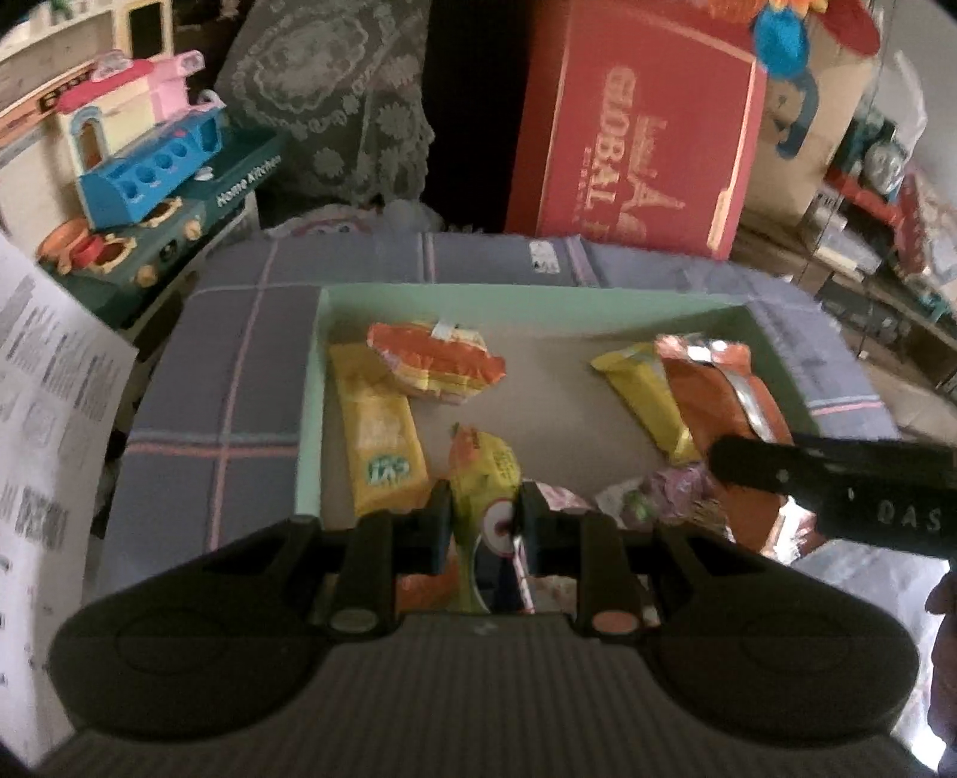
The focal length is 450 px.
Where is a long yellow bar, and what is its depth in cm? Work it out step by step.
Location: (383, 443)
Endpoints: (342, 432), (413, 420)
Apparent size = sqrt((413 - 342)^2 + (432 - 420)^2) = 72 px
Real size: about 4.8 cm
Distance = focal length * real size / apparent size = 450 * 4.8 / 72 = 30.0 cm
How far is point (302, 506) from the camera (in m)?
0.209
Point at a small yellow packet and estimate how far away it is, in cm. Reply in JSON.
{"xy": [486, 479], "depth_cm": 13.8}
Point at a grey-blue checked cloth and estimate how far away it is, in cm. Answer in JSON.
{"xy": [210, 383], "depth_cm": 29.9}
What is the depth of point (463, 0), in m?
0.509
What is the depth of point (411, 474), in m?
0.267
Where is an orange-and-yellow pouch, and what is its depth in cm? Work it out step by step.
Location: (437, 362)
Endpoints: (375, 352), (505, 371)
Apparent size = sqrt((505 - 375)^2 + (371 - 352)^2) = 131 px
Real size: about 8.0 cm
Distance = focal length * real size / apparent size = 450 * 8.0 / 131 = 27.5 cm
